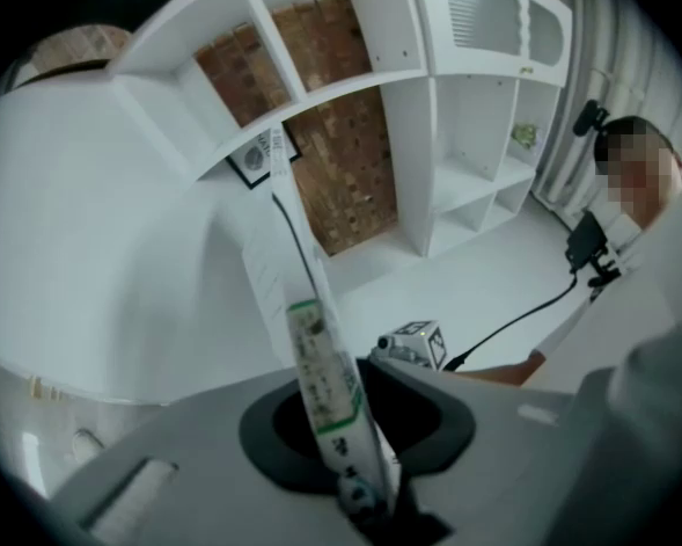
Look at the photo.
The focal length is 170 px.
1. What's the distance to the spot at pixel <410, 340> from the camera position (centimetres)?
22.3 centimetres, roughly.
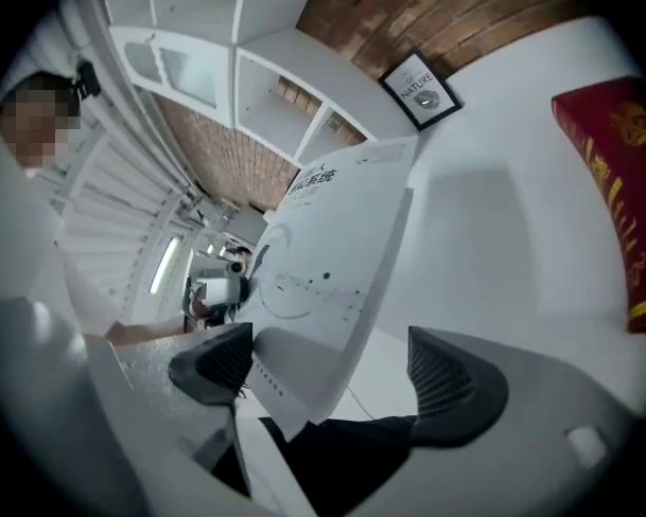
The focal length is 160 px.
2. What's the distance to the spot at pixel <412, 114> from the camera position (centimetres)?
33.7 centimetres, roughly.
